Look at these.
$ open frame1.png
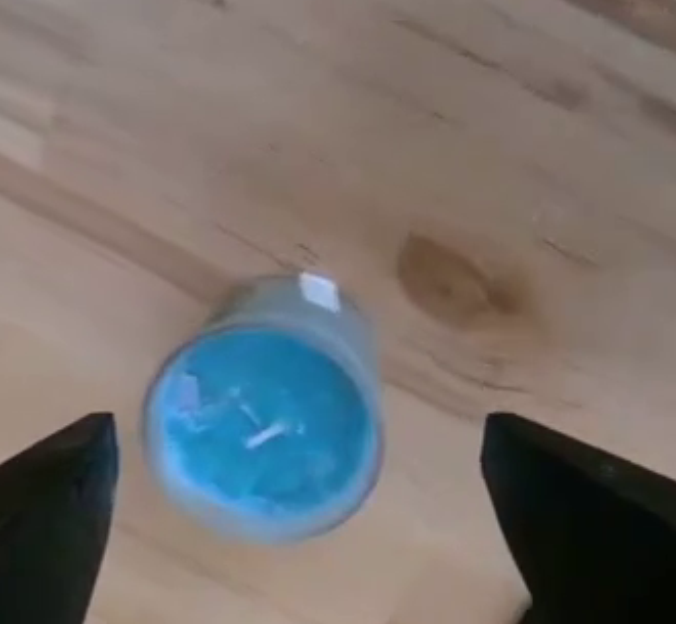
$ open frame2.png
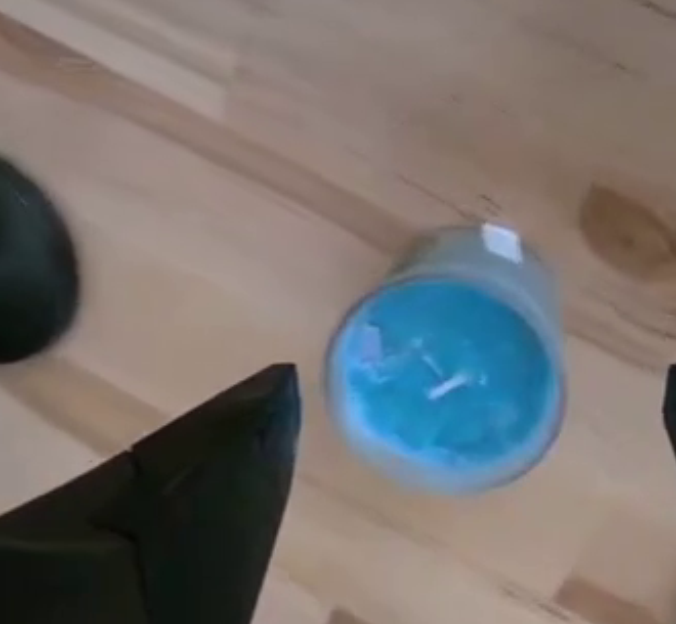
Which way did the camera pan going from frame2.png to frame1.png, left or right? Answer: right
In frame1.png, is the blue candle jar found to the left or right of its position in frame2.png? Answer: left
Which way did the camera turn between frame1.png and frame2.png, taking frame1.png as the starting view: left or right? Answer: left
